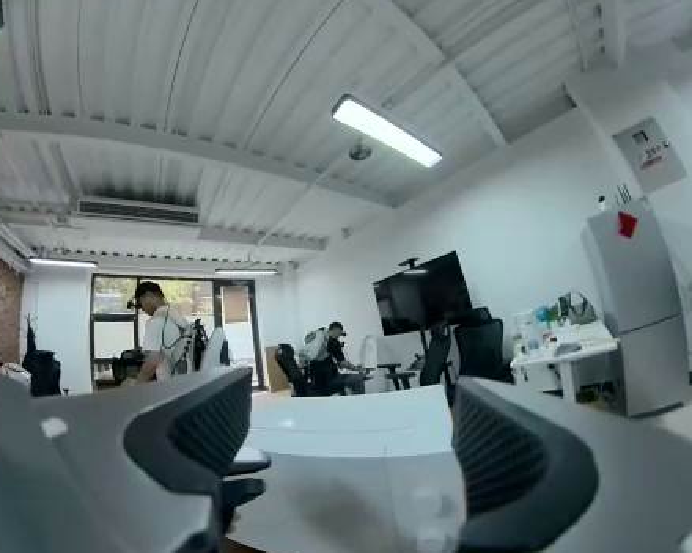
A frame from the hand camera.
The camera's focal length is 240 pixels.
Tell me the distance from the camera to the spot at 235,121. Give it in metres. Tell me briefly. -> I'd estimate 1.77 m.
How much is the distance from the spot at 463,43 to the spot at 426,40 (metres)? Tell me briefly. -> Somewhere around 0.36 m.
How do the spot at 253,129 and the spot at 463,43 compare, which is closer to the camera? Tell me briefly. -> Pretty sure it's the spot at 463,43.
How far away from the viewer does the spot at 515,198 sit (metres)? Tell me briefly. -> It's roughly 2.31 m from the lens.
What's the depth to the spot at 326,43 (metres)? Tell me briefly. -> Maybe 1.23 m.
